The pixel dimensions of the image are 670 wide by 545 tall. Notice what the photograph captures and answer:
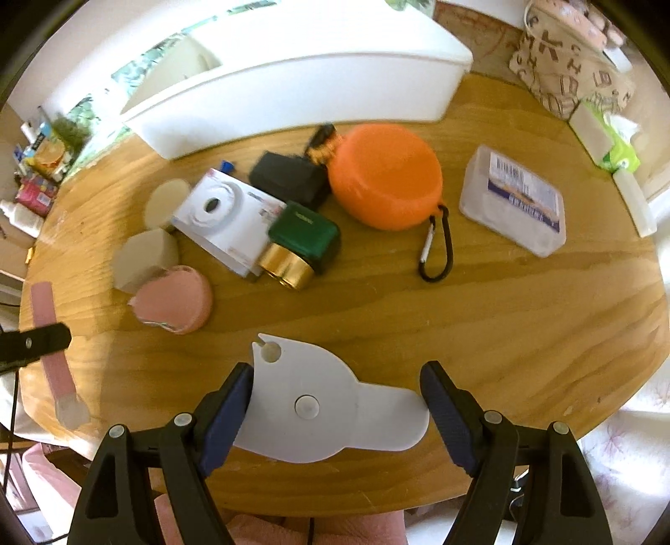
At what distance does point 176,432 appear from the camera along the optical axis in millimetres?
61

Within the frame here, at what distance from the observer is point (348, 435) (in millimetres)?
96

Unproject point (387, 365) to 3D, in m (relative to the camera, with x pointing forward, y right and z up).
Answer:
(0.125, 0.024, -0.035)

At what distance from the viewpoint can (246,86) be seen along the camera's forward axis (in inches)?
5.54

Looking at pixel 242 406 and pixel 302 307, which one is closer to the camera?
pixel 242 406

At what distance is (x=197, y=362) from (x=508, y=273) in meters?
0.192

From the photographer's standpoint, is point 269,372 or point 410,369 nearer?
point 269,372

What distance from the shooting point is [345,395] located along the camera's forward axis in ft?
0.329

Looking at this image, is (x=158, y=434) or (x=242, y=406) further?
(x=242, y=406)

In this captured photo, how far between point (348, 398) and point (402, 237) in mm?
91

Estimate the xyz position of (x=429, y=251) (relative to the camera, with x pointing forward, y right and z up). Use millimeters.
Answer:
(138, 51, 25)

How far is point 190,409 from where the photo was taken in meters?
0.122

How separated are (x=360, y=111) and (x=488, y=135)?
11.3cm

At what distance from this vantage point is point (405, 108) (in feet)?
0.579

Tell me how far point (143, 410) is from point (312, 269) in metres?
0.147

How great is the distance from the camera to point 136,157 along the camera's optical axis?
17.6cm

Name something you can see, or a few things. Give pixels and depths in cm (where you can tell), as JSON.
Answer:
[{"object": "table", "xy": [523, 318], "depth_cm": 12.7}, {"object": "small box", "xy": [303, 234]}, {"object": "orange round case", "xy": [385, 176]}, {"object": "clear plastic box", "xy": [513, 203]}, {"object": "big white bin", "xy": [292, 79], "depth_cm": 14.3}]

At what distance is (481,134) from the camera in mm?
161
